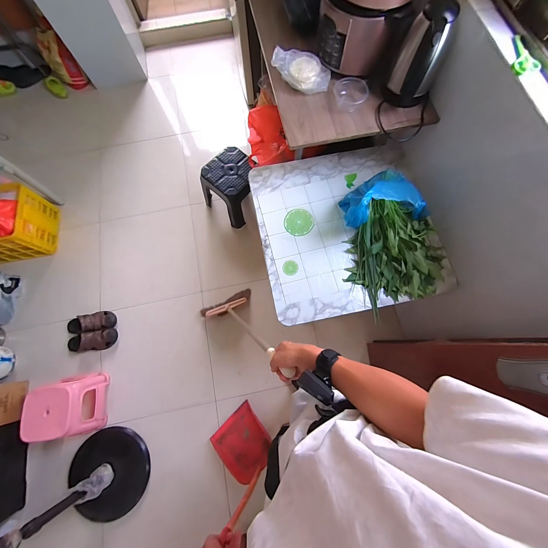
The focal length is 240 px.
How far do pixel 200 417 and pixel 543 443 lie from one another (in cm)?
151.3

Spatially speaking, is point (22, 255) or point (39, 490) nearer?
point (39, 490)

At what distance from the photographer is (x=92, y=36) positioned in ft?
5.262

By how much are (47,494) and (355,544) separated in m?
1.827

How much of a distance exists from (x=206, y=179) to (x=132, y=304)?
854mm

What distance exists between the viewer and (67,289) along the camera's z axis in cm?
147.6

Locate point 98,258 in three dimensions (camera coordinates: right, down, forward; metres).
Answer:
(-1.096, -0.099, 1.522)

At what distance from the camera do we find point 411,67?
0.725 m

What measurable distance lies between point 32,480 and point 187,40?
3028mm

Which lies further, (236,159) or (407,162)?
(236,159)

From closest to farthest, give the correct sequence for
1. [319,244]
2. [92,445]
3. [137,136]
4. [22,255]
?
[319,244] → [92,445] → [22,255] → [137,136]

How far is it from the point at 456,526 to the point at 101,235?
1.913m

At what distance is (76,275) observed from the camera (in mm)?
1503

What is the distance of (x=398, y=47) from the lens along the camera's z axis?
737mm

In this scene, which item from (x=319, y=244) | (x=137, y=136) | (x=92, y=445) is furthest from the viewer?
(x=137, y=136)

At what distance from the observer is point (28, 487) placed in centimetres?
119.4

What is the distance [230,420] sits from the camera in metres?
1.206

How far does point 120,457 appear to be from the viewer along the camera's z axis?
1282 mm

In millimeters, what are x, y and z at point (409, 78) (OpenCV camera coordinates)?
(412, -596, 743)

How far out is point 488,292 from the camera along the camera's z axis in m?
0.846

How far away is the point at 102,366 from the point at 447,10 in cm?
195.8

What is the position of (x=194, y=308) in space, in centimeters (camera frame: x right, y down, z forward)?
(-49.4, 21.6, 152.1)

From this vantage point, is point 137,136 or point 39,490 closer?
point 39,490
